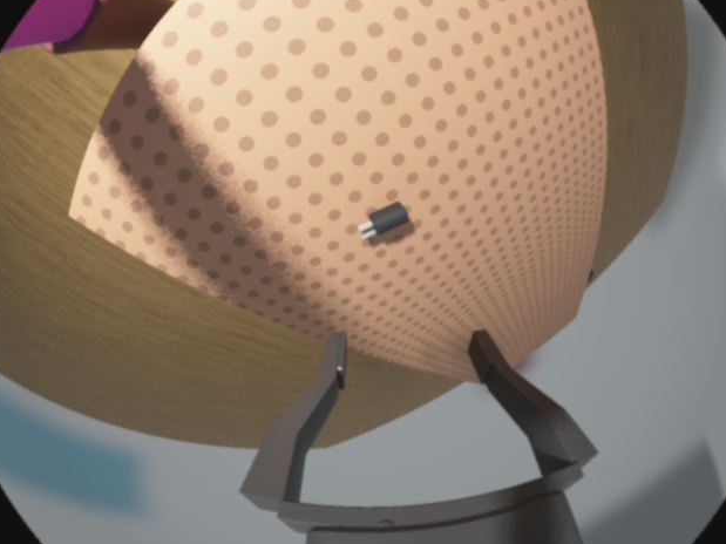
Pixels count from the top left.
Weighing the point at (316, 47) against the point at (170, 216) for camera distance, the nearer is the point at (316, 47).
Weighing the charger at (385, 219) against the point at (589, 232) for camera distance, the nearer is the charger at (385, 219).
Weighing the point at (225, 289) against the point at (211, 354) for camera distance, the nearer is the point at (225, 289).
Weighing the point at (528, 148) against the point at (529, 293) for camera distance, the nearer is the point at (528, 148).
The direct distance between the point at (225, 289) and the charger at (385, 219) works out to 23.4 centimetres.
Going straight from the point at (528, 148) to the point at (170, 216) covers 48.4 centimetres.
